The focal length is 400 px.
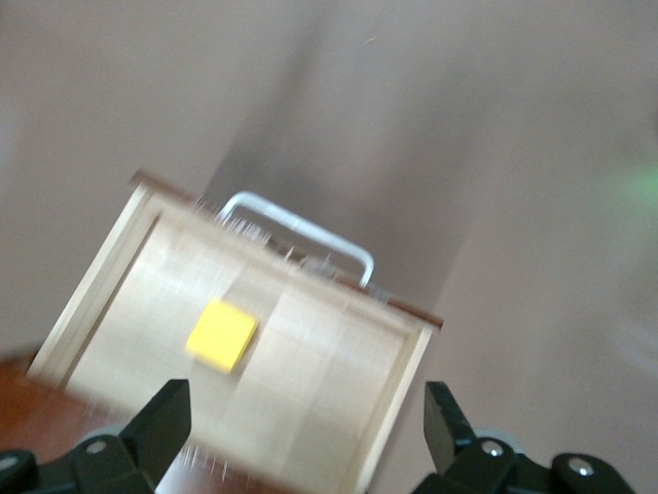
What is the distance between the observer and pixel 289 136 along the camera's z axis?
55.7 cm

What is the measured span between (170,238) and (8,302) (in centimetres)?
30.2

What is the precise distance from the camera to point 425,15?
57.7 cm

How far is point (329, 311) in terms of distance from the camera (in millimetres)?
408

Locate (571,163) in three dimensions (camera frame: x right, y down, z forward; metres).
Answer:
(0.347, -0.128, 0.575)

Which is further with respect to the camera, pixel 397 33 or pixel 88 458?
pixel 397 33

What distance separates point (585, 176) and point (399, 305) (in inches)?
15.23

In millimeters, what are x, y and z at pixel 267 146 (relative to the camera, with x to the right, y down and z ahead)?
(-90, -146, 555)

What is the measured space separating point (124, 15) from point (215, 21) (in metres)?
0.125

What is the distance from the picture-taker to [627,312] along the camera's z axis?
1.856 feet

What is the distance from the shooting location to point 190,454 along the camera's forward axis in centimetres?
33.0

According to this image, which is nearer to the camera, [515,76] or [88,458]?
[88,458]

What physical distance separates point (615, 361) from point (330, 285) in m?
0.453

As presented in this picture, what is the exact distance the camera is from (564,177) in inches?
22.56

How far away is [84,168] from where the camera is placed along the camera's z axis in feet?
1.773

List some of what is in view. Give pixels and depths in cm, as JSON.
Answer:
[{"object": "block", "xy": [222, 334], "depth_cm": 38.0}, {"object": "drawer", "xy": [256, 350], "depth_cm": 39.7}, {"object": "handle", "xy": [299, 231], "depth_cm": 55.1}]

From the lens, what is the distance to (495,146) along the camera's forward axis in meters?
0.571

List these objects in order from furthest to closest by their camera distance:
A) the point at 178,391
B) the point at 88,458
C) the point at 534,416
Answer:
1. the point at 534,416
2. the point at 178,391
3. the point at 88,458
